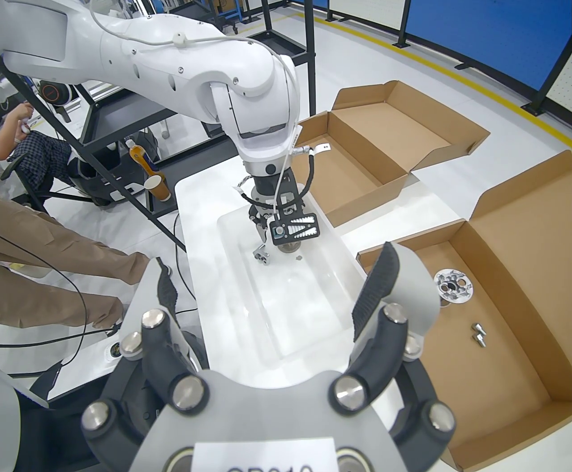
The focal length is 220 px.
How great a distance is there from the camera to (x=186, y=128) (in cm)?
192.5

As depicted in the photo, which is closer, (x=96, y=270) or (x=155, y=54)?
(x=155, y=54)

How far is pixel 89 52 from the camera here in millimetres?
226

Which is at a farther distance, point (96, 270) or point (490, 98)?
point (490, 98)

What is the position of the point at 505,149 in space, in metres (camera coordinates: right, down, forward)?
(1.350, -0.529, 1.237)

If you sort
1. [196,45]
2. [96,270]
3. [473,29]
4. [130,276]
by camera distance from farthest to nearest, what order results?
[473,29], [130,276], [96,270], [196,45]

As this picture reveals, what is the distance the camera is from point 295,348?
378mm

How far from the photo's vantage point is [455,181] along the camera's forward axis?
119.7 centimetres

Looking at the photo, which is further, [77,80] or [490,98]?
[490,98]

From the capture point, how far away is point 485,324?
1.144 feet

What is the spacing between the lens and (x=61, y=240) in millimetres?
786

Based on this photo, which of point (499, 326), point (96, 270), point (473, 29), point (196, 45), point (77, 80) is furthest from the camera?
point (473, 29)

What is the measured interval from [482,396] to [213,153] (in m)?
1.081

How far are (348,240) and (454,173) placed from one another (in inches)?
46.89

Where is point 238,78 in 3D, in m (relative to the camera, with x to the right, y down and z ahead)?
(-0.050, -0.162, 0.214)

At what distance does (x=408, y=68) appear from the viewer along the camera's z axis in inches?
68.52

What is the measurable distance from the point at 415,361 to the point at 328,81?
2.260 m

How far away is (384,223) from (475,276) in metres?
0.186

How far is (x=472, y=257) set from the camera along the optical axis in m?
0.382

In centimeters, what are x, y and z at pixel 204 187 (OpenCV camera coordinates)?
(-23.7, -13.6, 61.2)

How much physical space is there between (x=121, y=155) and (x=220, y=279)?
1.474m

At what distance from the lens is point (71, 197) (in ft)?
4.737

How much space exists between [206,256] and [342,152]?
45.2 cm
